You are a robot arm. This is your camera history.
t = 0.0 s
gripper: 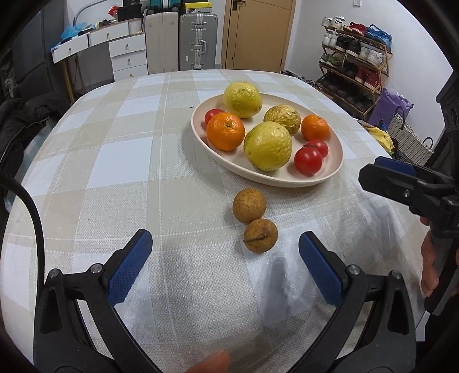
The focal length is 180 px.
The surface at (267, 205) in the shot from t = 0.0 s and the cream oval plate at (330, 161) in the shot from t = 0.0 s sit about 126 millimetres from each other.
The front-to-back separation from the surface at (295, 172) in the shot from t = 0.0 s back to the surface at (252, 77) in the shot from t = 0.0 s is 282 millimetres.
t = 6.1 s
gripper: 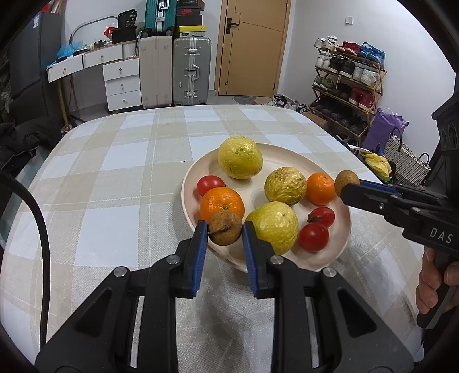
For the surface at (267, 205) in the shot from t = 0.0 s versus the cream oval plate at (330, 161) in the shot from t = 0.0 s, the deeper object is the cream oval plate at (330, 161) in the shot from t = 0.0 s.
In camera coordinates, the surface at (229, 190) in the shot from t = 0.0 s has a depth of 193 millimetres.
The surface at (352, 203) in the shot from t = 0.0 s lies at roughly 191 millimetres from the camera.
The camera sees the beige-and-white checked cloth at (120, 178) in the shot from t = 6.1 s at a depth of 247 millimetres.
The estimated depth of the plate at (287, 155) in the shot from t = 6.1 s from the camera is 301 millimetres.
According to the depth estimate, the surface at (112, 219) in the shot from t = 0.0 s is 154 millimetres from the camera.
